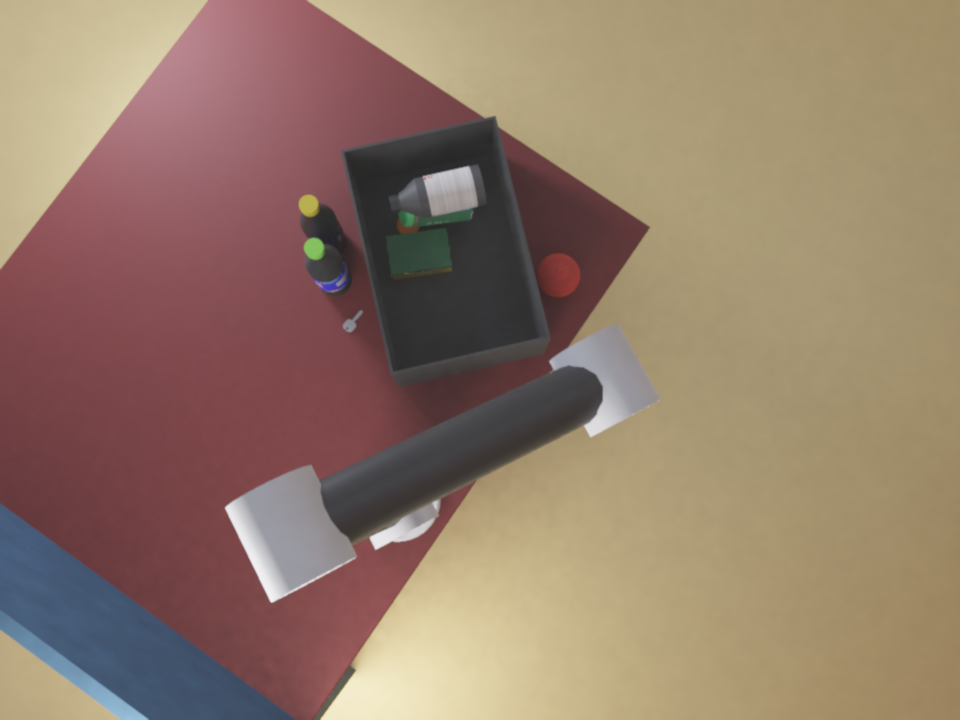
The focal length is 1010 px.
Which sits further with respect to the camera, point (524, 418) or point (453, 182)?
point (453, 182)

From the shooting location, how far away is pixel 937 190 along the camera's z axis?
244.6 centimetres

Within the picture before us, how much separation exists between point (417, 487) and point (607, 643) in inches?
49.78

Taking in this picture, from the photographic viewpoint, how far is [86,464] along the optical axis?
1745 mm

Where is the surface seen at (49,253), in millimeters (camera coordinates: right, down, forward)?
(-767, -190, 1797)

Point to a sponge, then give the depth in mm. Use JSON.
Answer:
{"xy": [419, 253], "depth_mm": 1753}

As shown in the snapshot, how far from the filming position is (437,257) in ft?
5.75

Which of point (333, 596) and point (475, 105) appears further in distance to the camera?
point (475, 105)

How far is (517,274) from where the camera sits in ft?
5.87

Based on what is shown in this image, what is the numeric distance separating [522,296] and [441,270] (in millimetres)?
150

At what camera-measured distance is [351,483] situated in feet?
3.82

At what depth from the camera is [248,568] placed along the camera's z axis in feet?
5.64

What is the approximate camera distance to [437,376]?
68.52 inches

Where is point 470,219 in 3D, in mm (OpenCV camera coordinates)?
(-17, -251, 1802)

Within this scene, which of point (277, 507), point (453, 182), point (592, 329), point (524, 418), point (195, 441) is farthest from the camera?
point (592, 329)

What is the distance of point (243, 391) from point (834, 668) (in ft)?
4.84

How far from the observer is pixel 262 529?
43.63 inches

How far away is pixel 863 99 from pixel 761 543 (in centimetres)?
111.3
